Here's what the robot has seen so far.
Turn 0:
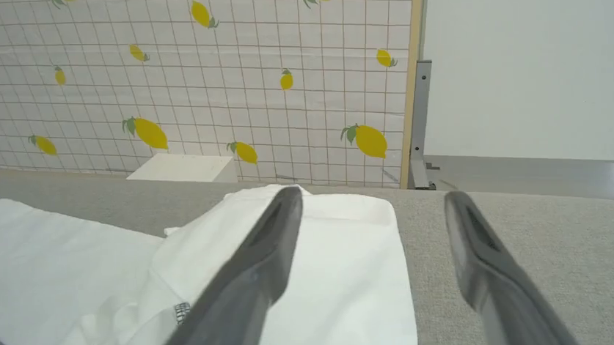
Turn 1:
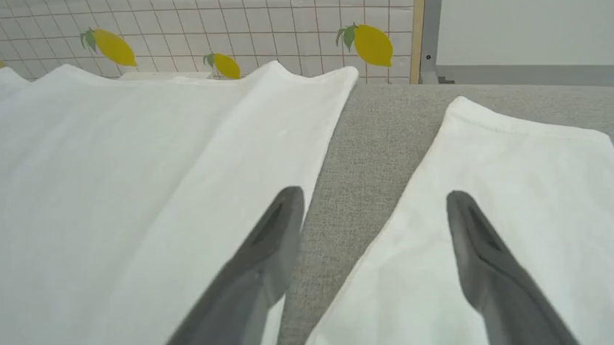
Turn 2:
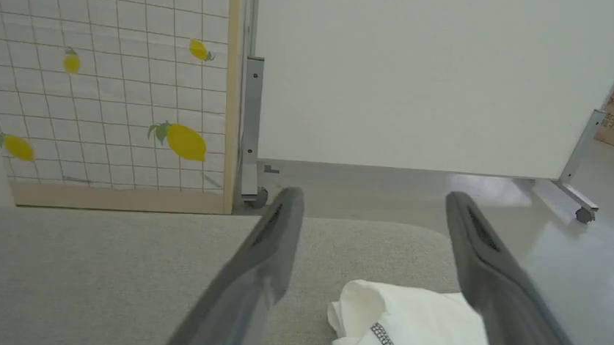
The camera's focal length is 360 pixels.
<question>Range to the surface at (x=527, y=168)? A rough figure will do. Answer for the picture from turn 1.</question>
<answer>0.18 metres</answer>
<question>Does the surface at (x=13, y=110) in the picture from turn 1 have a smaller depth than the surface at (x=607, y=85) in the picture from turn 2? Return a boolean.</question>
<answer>true</answer>
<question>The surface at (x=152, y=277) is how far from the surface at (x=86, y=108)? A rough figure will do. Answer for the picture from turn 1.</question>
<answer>0.20 metres</answer>
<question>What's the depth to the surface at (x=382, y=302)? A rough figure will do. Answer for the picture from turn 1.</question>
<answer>0.13 metres</answer>
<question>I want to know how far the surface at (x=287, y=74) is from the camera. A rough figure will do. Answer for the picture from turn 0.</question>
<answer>0.88 metres</answer>
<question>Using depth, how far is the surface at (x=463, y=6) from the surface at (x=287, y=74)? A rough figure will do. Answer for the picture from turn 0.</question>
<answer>0.49 metres</answer>
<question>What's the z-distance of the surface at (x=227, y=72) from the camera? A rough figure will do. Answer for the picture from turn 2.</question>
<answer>0.78 metres</answer>
